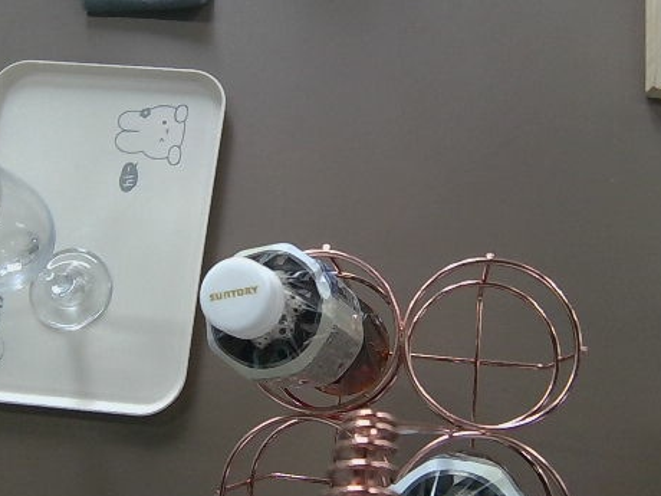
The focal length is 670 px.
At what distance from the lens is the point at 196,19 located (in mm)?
637

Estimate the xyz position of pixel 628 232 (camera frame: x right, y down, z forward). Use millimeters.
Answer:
(248, -13, 572)

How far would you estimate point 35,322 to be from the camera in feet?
1.785

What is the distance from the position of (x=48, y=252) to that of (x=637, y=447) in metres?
0.453

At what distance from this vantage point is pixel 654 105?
607 millimetres

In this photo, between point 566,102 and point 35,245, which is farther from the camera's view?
point 566,102

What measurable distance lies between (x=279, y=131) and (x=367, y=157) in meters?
0.082

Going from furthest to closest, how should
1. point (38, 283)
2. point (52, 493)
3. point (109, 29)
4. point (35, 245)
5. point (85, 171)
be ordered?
point (109, 29) > point (85, 171) > point (38, 283) > point (52, 493) > point (35, 245)

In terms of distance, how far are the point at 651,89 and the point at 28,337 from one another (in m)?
0.574

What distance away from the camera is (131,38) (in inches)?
24.80

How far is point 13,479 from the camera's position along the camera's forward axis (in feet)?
1.665

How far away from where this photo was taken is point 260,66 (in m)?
0.621

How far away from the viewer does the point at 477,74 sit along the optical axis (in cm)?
61.8

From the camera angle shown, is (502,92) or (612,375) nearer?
(612,375)

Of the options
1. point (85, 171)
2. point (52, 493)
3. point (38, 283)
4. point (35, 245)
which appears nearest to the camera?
point (35, 245)

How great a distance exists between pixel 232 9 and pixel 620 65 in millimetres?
359

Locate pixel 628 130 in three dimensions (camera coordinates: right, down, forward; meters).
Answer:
(0.259, -0.102, 0.600)

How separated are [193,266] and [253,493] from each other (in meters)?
0.190

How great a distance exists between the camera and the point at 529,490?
509 millimetres

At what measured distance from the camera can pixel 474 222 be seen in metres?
0.575

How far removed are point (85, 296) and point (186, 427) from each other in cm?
13.8

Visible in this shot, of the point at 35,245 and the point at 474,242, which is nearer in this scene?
the point at 35,245

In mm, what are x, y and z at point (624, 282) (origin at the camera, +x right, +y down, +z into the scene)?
(239, 28, 559)
